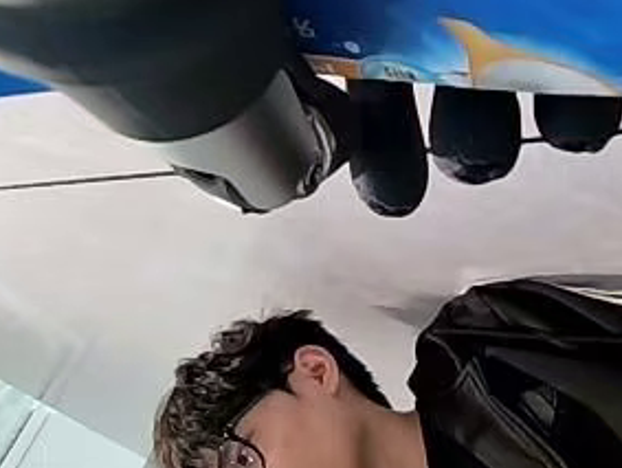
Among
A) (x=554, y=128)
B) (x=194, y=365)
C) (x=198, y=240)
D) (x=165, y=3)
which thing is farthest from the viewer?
(x=198, y=240)

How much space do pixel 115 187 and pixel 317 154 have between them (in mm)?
652

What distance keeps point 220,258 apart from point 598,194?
42.4cm

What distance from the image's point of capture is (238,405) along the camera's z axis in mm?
594

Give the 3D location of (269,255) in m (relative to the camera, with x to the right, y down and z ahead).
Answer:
(-0.040, 0.023, 0.713)

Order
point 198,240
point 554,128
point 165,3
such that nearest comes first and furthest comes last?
point 165,3 < point 554,128 < point 198,240

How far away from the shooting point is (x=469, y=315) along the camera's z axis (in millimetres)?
557

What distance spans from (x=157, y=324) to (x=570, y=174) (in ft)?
2.180

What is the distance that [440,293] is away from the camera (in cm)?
62.7

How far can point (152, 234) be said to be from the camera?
0.779 meters

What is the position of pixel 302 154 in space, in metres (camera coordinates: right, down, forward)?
(-0.001, -0.012, 0.108)

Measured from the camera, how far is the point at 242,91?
8.1 cm

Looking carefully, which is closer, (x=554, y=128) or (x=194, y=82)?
(x=194, y=82)

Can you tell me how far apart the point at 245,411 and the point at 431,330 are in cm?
16.9

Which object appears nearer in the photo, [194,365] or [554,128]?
[554,128]

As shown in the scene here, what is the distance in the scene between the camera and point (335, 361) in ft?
2.013

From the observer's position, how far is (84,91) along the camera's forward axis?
0.232 feet

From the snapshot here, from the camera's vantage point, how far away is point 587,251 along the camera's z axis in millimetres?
499

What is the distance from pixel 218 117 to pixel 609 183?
1.352 feet

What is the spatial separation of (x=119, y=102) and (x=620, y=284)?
0.503 meters

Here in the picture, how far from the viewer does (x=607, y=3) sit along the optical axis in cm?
6.7

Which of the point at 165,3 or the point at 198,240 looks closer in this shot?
the point at 165,3

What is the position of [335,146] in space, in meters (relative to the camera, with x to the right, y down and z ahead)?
(0.005, -0.016, 0.130)
